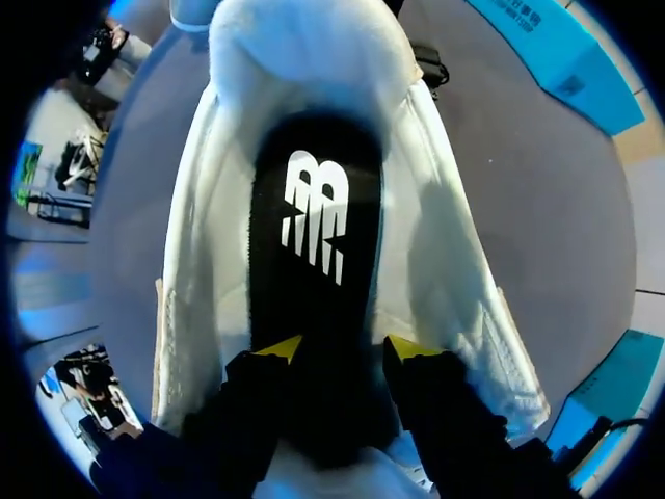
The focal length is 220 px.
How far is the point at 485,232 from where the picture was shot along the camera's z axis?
0.430 ft

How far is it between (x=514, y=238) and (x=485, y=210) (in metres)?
0.035

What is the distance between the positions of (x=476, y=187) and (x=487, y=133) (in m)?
0.056

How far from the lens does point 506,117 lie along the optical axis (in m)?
0.130

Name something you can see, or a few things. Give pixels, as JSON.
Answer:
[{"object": "shoe", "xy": [301, 61]}, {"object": "black insole", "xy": [313, 239]}]

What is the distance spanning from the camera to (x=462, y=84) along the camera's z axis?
131 millimetres

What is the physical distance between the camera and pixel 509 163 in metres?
0.130

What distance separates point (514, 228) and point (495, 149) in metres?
0.065

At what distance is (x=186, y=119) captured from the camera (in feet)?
0.445

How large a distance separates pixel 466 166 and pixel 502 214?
0.147ft

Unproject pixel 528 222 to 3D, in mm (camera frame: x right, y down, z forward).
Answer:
(146, -26, 130)

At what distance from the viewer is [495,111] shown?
0.130m

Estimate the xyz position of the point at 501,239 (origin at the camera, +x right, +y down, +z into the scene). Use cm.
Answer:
(11.3, -1.2, 13.1)

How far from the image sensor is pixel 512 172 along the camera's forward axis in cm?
13.0

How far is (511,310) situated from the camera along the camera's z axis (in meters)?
0.131
